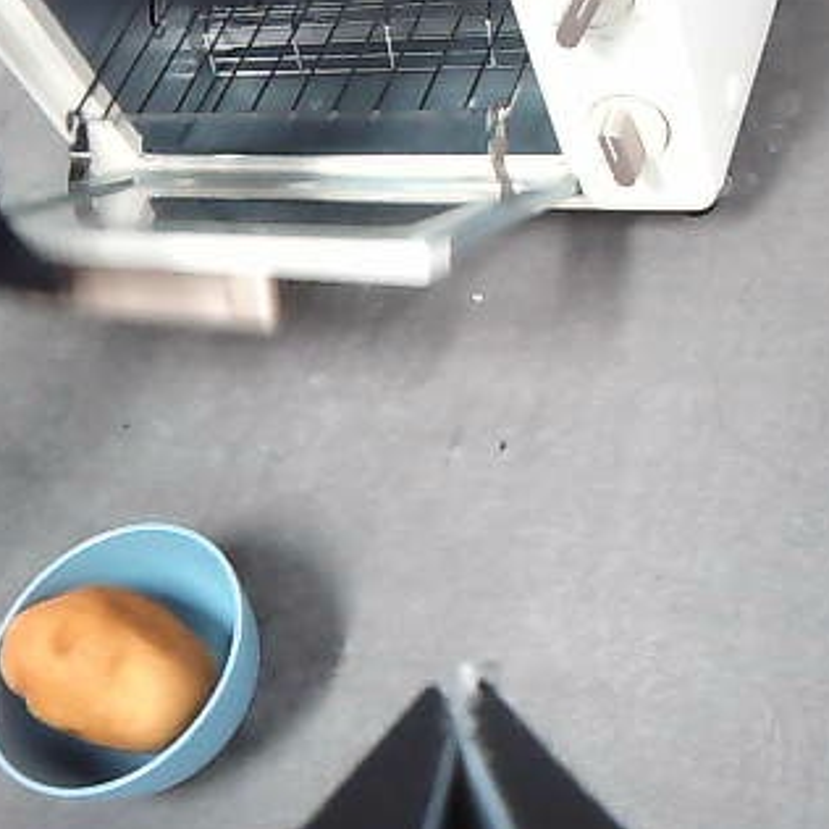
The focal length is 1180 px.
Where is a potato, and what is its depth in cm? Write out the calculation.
Pixel: (106, 665)
Edges: (8, 625), (203, 703)
Size in the image = √((203 − 8)² + (703 − 625)²) = 210 px
Real size ≈ 8.7 cm
Distance from the camera = focal length × real size / size in the image = 1180 × 8.7 / 210 = 48.9 cm
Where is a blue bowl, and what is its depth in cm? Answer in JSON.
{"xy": [163, 560], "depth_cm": 53.0}
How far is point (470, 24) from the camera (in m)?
0.58
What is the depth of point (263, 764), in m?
0.51
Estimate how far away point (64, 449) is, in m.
0.64
